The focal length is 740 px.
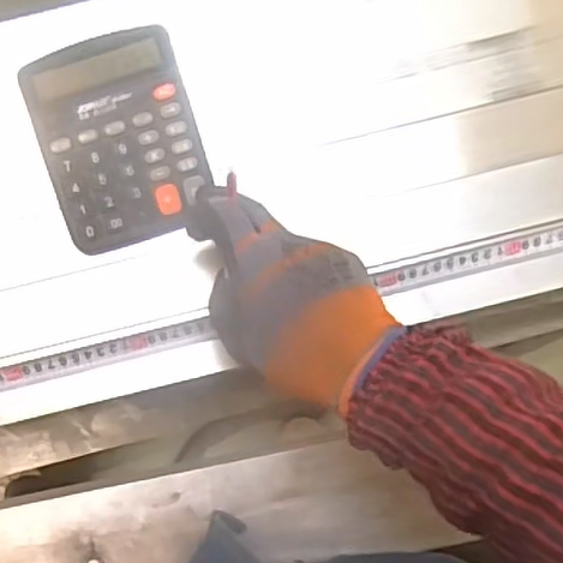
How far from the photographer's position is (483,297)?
620 mm

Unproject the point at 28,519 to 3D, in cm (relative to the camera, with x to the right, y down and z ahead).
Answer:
(-19.8, 18.6, 54.7)

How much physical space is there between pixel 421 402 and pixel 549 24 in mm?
382

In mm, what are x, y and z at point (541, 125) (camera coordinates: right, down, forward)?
(204, -123, 636)

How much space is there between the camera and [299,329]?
458 mm

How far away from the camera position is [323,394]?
461 millimetres

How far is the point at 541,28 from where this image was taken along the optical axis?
0.642 metres

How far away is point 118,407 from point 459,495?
0.508 meters

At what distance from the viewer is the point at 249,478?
0.583 meters

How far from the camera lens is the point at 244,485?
58.2cm

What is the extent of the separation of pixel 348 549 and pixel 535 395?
0.786ft

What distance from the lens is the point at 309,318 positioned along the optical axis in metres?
0.457

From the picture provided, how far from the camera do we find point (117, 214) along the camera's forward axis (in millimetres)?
554

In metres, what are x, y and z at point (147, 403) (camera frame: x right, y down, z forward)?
(-0.157, 0.143, 0.840)

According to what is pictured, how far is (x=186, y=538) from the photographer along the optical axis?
1.875ft
